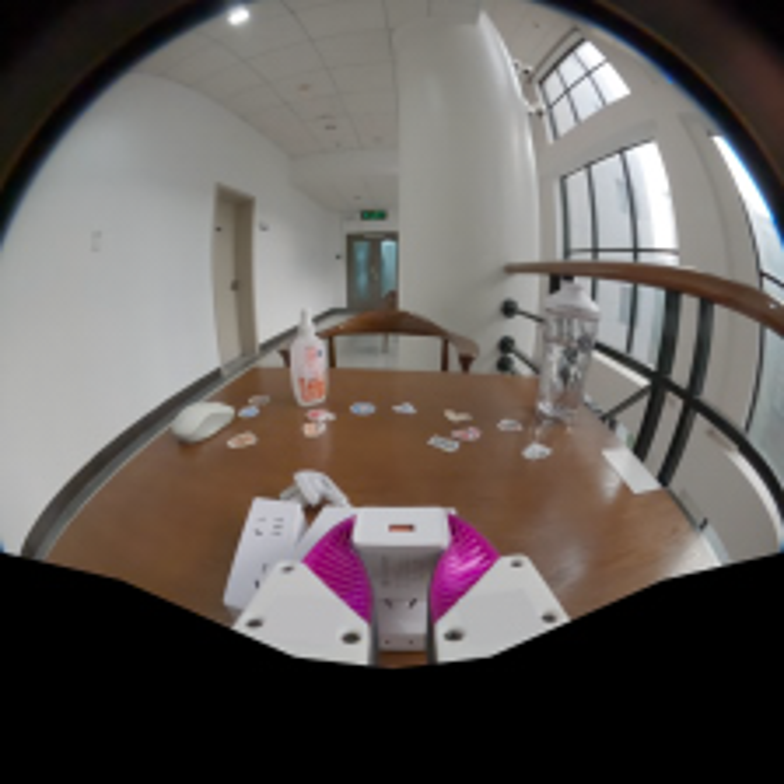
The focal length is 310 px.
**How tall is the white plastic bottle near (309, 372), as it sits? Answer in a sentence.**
It stands 13.2 cm high.

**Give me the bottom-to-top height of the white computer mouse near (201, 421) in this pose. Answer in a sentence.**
It's 3.5 cm tall.

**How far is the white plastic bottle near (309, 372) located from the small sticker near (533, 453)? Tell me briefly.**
Just about 33.3 cm.

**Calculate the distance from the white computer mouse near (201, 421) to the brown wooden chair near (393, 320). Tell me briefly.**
About 87.3 cm, straight-line.

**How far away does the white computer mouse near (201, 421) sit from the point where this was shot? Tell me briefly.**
About 35.4 cm from the camera.

